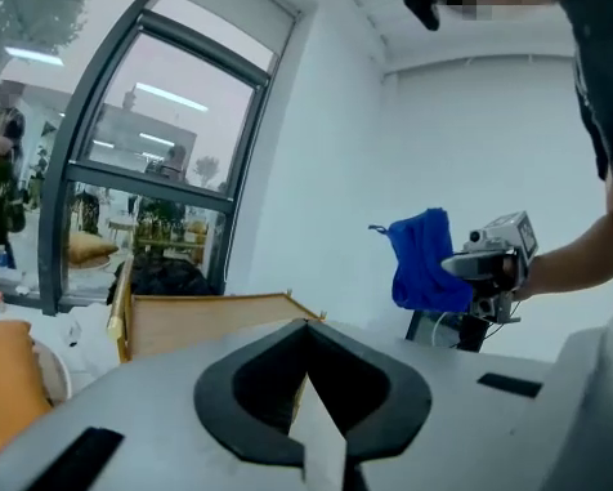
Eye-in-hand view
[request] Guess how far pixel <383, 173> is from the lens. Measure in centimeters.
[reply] Roughly 147.5 cm.
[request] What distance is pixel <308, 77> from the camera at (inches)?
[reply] It's 34.9 in away.
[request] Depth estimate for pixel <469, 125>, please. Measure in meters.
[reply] 1.035 m, roughly.
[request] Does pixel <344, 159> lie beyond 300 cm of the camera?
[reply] Nope.
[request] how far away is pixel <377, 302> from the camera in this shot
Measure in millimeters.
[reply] It's about 1451 mm away.
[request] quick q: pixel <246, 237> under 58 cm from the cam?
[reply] Nope.
